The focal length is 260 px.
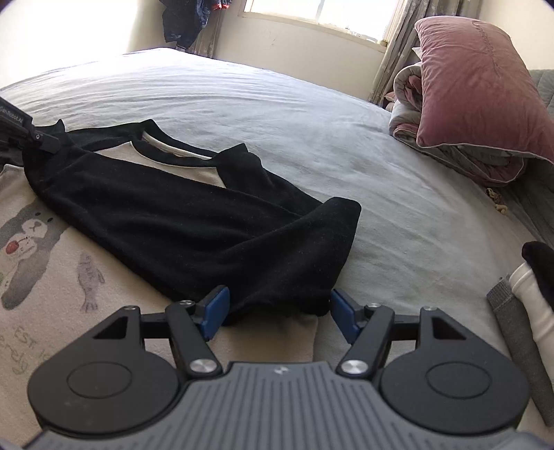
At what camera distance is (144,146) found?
10.43 inches

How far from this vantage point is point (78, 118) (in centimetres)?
31.2

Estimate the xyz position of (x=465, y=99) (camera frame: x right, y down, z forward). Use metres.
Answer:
(0.420, -0.294, 0.412)

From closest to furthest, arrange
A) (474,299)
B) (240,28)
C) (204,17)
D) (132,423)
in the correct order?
1. (132,423)
2. (474,299)
3. (204,17)
4. (240,28)

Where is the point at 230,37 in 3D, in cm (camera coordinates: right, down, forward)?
(-47.2, -185.4, 195.2)

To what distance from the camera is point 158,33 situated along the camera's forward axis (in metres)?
1.626

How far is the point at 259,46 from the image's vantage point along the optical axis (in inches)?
77.11

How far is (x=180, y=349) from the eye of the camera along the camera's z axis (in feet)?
0.206

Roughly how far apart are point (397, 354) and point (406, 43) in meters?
2.234

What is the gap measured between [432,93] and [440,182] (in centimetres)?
23.8

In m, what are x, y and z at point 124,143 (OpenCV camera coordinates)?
(-0.189, -0.106, 0.262)

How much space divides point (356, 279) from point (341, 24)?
2.506 meters

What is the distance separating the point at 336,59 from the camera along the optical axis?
184.8cm

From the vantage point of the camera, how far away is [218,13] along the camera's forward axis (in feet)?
5.722

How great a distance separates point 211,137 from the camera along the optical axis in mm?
341

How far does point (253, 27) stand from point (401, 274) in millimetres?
2552

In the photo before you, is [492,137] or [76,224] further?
[492,137]

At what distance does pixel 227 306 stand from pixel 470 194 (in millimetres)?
598

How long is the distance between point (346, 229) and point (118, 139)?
11.22 inches

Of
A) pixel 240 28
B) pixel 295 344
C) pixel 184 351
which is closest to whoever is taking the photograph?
pixel 184 351

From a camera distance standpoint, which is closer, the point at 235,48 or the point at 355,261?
the point at 355,261

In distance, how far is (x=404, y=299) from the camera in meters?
0.195

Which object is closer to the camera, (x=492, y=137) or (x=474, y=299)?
(x=474, y=299)
